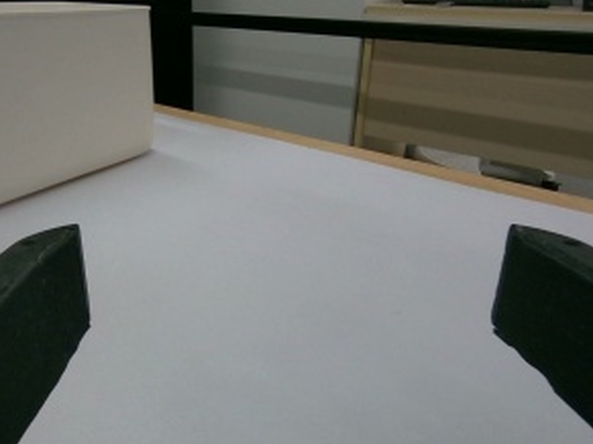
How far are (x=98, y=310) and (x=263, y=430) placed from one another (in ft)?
0.386

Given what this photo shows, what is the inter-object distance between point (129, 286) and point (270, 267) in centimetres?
8.9

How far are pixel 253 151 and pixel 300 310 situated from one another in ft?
0.893

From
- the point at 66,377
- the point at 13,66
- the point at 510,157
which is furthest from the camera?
the point at 510,157

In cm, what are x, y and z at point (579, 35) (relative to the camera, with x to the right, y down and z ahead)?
(54.9, -36.5, 91.4)

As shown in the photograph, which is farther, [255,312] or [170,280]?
[170,280]

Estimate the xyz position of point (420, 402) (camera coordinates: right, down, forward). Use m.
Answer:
(0.054, 0.080, 0.203)

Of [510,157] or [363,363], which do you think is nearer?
[363,363]

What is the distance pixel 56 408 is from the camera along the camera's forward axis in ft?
0.595

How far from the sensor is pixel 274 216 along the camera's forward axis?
353mm

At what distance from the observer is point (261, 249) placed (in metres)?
0.309

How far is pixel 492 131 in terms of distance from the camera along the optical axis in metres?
1.366

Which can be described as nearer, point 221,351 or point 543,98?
point 221,351

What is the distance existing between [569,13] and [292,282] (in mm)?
1257

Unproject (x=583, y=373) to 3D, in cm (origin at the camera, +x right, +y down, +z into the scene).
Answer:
(4.2, 2.2, 7.1)

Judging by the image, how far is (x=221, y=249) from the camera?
0.305m

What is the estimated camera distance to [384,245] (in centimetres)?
32.5

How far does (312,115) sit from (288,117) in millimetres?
102

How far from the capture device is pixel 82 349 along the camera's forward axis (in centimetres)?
21.2

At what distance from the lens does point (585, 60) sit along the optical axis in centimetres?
119.2

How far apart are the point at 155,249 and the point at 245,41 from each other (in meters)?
1.491

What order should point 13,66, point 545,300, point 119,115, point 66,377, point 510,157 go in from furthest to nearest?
point 510,157 > point 119,115 > point 13,66 > point 66,377 > point 545,300

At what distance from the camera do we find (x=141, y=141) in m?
0.444
